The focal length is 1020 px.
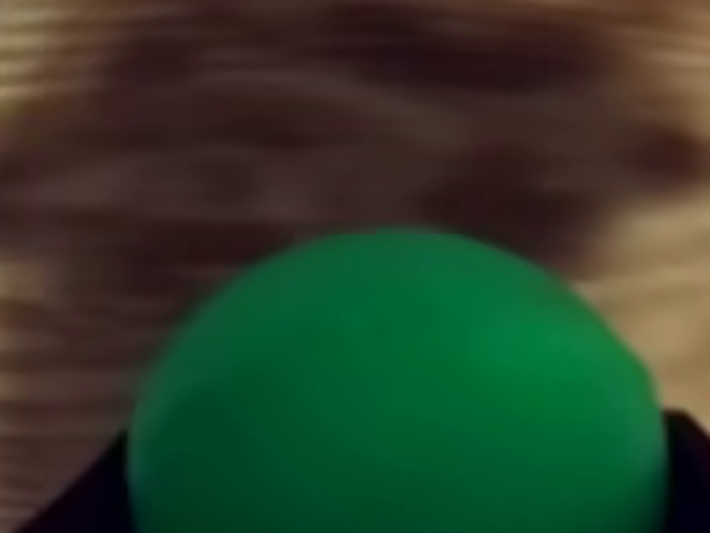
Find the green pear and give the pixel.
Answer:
(394, 469)

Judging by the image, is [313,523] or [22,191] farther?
[22,191]

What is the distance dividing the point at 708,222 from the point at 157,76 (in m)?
0.126

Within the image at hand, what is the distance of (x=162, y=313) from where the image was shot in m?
0.216

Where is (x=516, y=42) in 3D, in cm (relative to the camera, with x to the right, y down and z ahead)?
(3.3, -4.7, 20.7)

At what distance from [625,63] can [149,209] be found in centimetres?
10.6

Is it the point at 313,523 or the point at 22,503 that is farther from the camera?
the point at 22,503

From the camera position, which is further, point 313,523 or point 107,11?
point 107,11

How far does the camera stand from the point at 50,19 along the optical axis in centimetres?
19.5

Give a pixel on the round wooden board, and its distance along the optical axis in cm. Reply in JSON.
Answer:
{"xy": [404, 74], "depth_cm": 20.7}

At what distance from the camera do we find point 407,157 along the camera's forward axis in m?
0.212

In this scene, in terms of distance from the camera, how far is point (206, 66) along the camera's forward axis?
0.203 m

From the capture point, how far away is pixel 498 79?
20.9cm

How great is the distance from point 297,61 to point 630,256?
0.085m

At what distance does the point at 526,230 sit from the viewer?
21.9 centimetres

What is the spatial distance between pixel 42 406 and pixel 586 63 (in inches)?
5.53

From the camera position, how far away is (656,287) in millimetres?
224

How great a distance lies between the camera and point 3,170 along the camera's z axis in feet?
0.665

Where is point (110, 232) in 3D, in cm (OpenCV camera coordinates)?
(-5.2, -0.7, 21.0)
